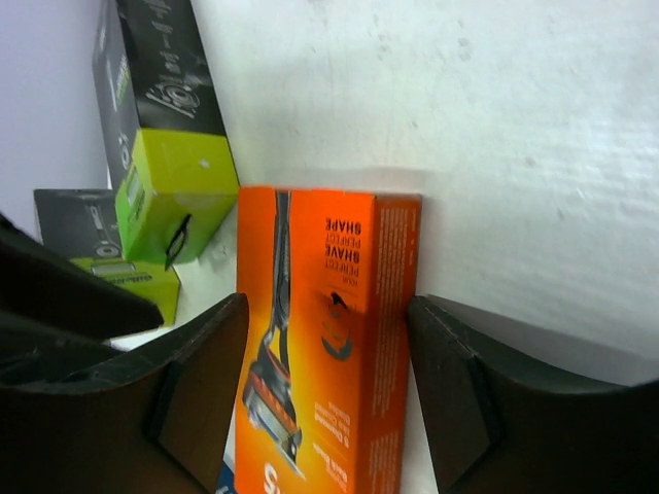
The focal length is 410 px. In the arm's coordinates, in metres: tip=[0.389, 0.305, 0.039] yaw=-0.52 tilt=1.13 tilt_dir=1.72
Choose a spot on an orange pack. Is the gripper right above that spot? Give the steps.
Orange pack: at (327, 256)
Spot straight below the gripper: (329, 294)
Gap right in the image ≈ -0.001 m
Gap up in the image ≈ 0.014 m
Image right, in the arm's axes = (cos(yaw), sin(yaw)) = (cos(-0.52), sin(-0.52)) = (0.868, -0.497)
Image up, in the arm's axes = (-sin(yaw), cos(yaw)) = (0.497, 0.868)
Move = gap right · image right + gap up · image up = -0.001 · (0.868, -0.497) + 0.014 · (0.497, 0.868) = (0.006, 0.013) m
New position = tip + move = (0.389, 0.305) + (0.006, 0.013) = (0.395, 0.318) m
Length of the move = √(0.006² + 0.013²) = 0.014 m
Lined up (within 0.02 m)? 0.014 < 0.02, so yes
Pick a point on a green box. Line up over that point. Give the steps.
Green box: at (76, 220)
Spot straight below the gripper: (329, 294)
Gap right in the image ≈ -0.339 m
Gap up in the image ≈ 0.022 m
Image right, in the arm's axes = (cos(yaw), sin(yaw)) = (cos(-0.52), sin(-0.52)) = (0.868, -0.497)
Image up, in the arm's axes = (-sin(yaw), cos(yaw)) = (0.497, 0.868)
Move = gap right · image right + gap up · image up = -0.339 · (0.868, -0.497) + 0.022 · (0.497, 0.868) = (-0.283, 0.188) m
New position = tip + move = (0.389, 0.305) + (-0.283, 0.188) = (0.106, 0.493) m
Length of the move = √((-0.283)² + 0.188²) = 0.340 m
Lined up already (within 0.02 m)? 0.340 ≥ 0.02, so no
